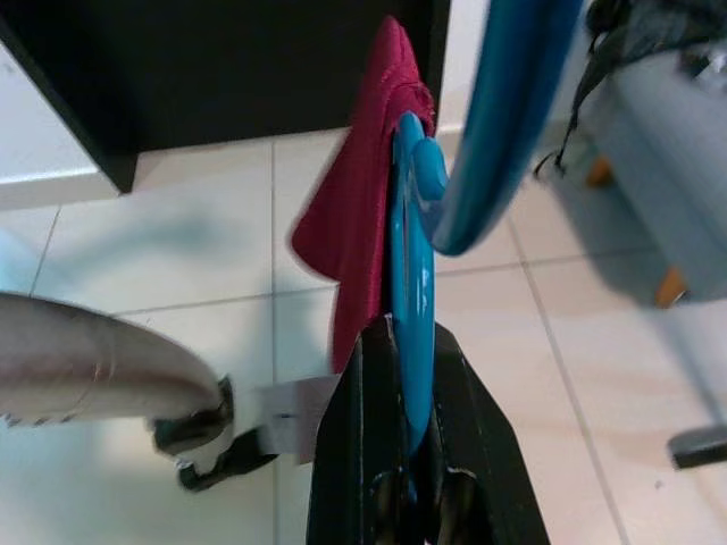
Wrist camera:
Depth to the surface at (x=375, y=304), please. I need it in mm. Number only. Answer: 114
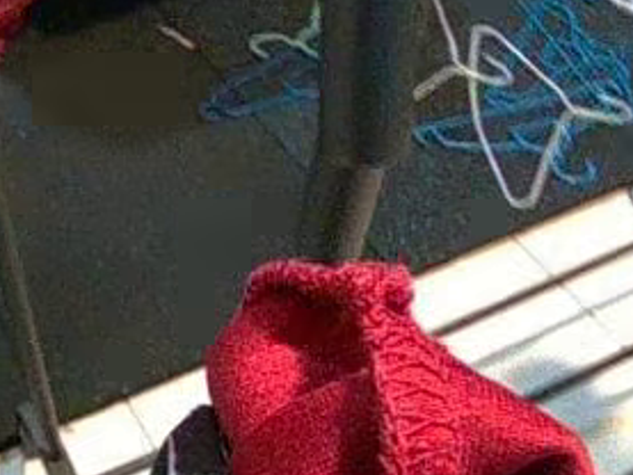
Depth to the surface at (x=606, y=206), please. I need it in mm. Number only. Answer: 1322
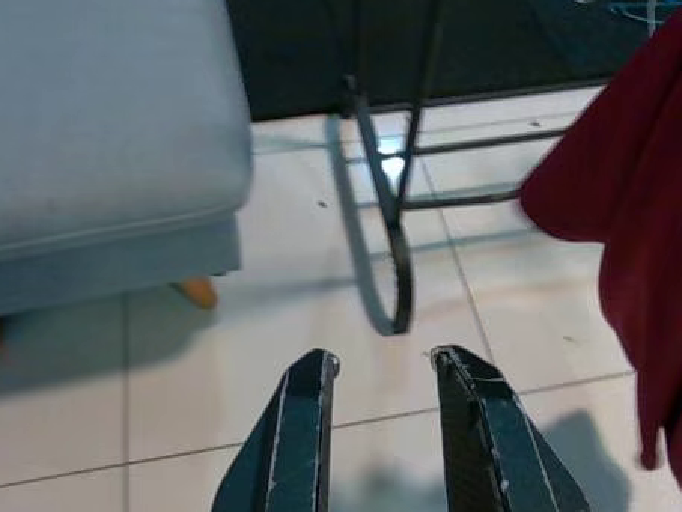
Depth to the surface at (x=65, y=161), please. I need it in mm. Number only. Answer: 678
